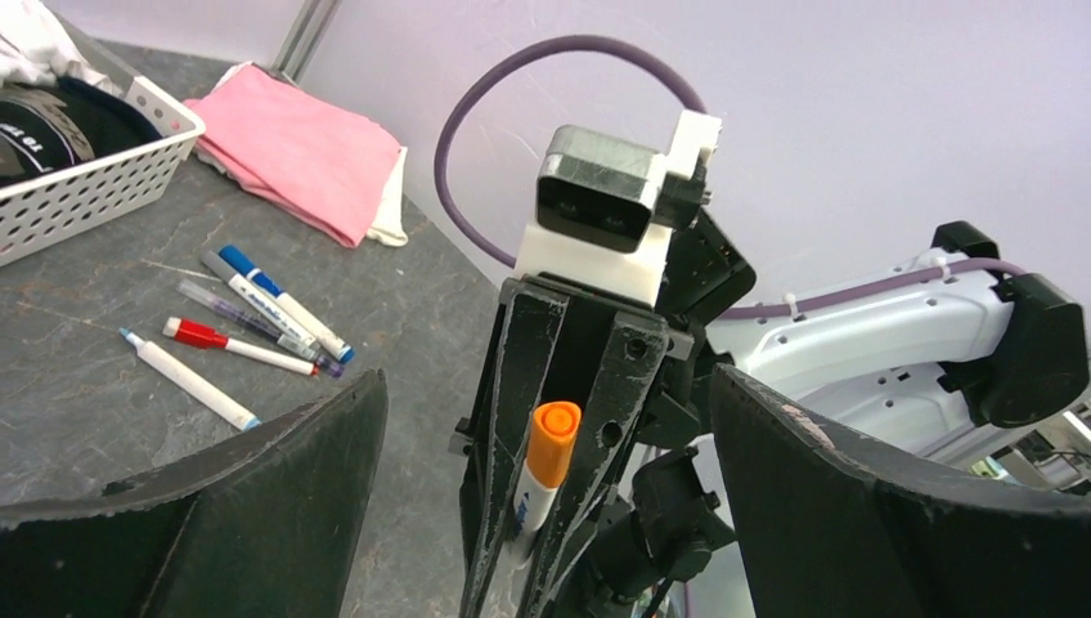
Which side of the frame should the arm head for if it wants to avoid the red pen @ <198, 335>: right or left? Right
Drawing a vertical divider line midway between the orange cap @ <555, 425> and the red pen @ <198, 335>, which side of it is the red pen @ <198, 335> on, right or left? Left
If the robot finishes with the white pen @ <247, 290> and moves on to the orange cap @ <555, 425>, is its sideways motion in the image to the right or left? Right
Suppose someone insists the orange cap @ <555, 425> is not farther from the camera than the white pen @ <247, 290>. Are they wrong or right? Right
Someone ordered these by distance from the lens, farthest first: the red pen @ <198, 335>, then the orange cap @ <555, 425>. Is that correct or wrong? Correct
Does moving the white pen @ <247, 290> to the image centre require decreasing its x-coordinate? No
